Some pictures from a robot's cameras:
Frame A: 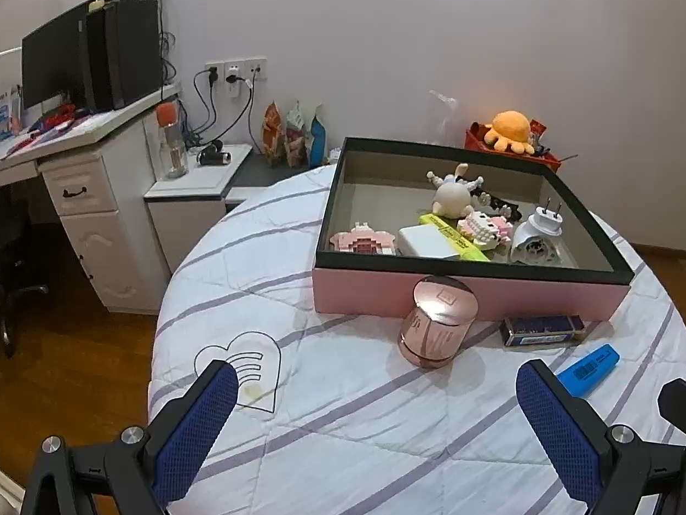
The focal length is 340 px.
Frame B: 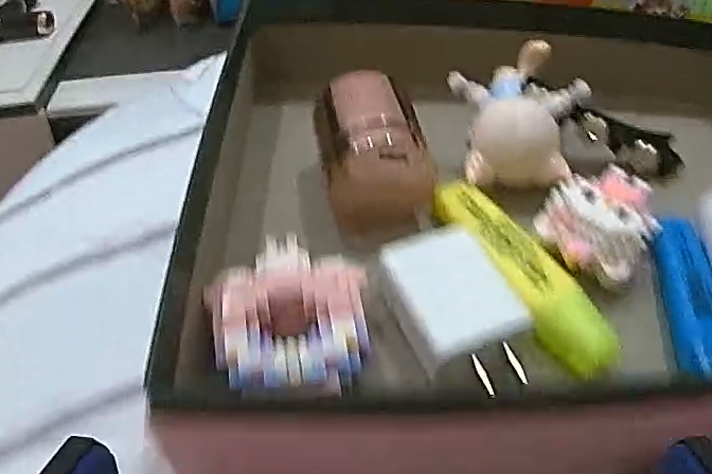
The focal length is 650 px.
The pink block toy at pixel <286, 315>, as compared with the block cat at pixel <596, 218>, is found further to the left in the image.
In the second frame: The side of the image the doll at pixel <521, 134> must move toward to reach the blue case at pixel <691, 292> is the right.
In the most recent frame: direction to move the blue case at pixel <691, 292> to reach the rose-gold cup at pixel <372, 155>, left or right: left
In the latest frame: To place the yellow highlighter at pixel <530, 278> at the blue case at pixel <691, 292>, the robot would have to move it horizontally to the right in the image.
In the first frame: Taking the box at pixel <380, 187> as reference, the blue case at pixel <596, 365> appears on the right side in the photo.
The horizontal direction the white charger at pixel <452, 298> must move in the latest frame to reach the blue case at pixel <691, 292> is right.
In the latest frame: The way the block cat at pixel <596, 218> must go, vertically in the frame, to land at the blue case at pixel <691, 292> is down.
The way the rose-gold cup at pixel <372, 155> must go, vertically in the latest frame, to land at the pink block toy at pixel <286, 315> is down.
